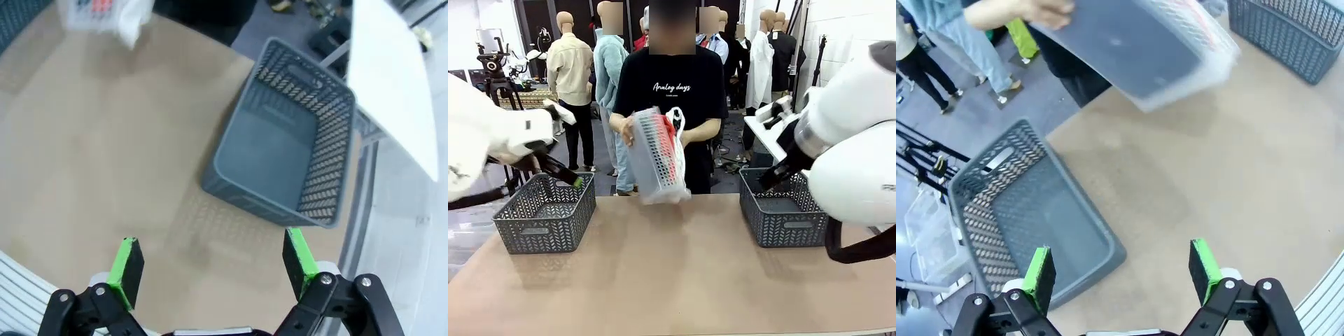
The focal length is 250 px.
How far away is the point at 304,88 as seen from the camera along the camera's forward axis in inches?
20.48

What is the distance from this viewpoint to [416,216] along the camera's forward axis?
1.251 m

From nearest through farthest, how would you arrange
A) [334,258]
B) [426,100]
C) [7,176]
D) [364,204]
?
[7,176]
[334,258]
[426,100]
[364,204]

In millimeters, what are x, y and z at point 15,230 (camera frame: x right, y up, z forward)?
(-355, -95, 323)

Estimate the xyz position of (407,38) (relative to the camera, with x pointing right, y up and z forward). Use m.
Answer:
(1.075, 0.795, 1.055)

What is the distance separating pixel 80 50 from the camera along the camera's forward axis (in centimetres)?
42.9

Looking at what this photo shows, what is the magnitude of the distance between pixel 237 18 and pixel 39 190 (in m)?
0.650

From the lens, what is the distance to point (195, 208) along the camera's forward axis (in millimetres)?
438

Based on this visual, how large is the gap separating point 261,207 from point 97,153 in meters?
0.292

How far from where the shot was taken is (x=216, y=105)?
0.499 metres

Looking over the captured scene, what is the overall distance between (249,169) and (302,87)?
22.1 cm

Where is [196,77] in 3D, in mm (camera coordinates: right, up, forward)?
(-56, 201, 501)

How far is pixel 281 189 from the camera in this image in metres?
0.501

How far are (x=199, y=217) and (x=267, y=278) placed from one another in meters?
0.174

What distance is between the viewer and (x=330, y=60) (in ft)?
5.602

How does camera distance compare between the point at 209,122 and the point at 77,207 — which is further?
the point at 209,122

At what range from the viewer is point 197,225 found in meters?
0.433

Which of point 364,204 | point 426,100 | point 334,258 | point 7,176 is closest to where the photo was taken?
point 7,176

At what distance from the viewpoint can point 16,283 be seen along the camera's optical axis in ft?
0.981

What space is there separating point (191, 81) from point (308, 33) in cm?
214.3

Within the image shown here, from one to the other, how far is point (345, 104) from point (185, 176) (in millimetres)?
366

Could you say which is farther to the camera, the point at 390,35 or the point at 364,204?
the point at 364,204

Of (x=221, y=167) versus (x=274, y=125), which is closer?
(x=221, y=167)
